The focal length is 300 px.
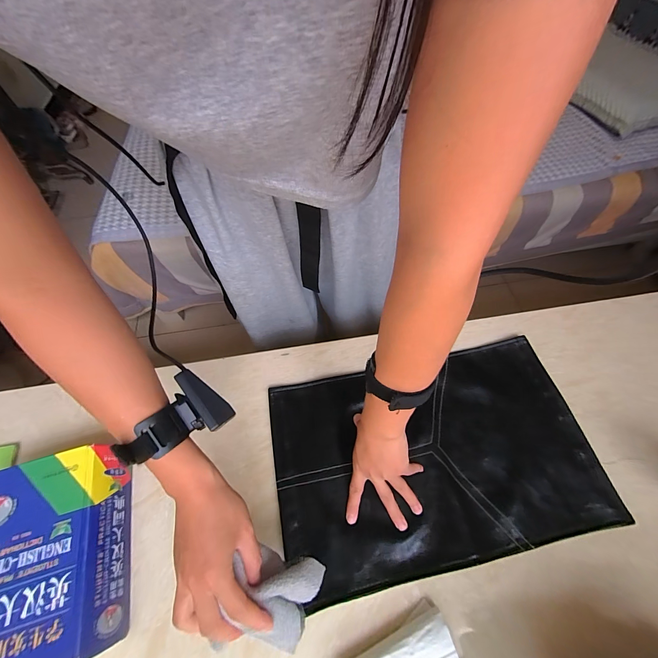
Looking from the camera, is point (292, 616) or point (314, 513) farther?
point (314, 513)

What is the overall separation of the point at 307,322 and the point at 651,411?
57.9cm

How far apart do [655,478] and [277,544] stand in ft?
1.665

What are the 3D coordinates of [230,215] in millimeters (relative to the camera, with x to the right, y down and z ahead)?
(-131, -151, 399)

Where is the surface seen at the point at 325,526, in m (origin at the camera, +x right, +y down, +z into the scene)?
(-0.004, 0.253, 0.383)

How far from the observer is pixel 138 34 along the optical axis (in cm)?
12.9

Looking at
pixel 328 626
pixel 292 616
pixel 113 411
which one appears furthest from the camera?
pixel 328 626

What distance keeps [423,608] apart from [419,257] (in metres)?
0.404

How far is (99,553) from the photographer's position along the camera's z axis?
1.105ft

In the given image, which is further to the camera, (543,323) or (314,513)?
(543,323)

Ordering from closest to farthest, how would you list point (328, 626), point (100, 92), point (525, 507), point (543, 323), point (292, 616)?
point (100, 92)
point (292, 616)
point (328, 626)
point (525, 507)
point (543, 323)

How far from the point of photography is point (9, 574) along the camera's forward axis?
0.319 metres

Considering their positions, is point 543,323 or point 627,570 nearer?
point 627,570

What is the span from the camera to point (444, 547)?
36.9cm

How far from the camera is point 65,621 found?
301 millimetres

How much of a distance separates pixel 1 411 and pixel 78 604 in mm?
340

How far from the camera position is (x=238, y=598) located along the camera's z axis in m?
0.258

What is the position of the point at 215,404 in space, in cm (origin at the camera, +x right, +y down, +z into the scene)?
(-11.9, 7.9, 31.3)

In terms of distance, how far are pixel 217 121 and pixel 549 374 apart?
0.548m

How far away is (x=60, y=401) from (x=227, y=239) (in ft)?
1.233

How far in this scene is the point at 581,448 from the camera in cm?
42.1

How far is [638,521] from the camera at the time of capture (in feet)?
1.230

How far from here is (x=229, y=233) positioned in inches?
16.14
